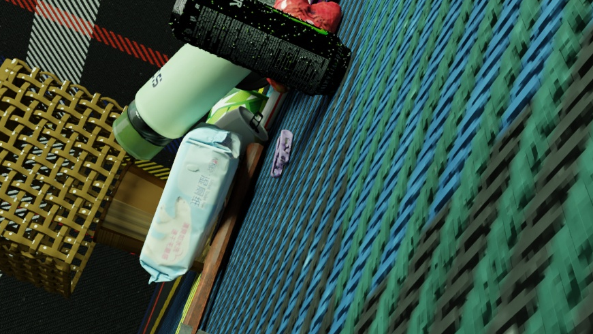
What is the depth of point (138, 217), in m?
0.90
